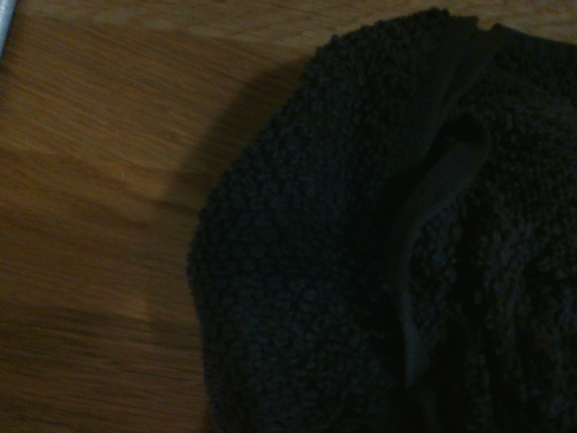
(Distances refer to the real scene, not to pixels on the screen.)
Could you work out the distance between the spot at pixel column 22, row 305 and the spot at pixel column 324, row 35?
140 millimeters.
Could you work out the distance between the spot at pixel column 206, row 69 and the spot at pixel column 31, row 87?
63 millimeters.
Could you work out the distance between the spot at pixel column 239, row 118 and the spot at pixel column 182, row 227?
44 millimeters.
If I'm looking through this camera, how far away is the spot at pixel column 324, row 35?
200 millimeters.
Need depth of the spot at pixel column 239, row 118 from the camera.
195 millimeters.
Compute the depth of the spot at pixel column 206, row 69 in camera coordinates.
199 millimeters.
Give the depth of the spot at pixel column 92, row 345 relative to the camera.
182 millimeters.
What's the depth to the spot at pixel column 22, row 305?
184 millimeters.
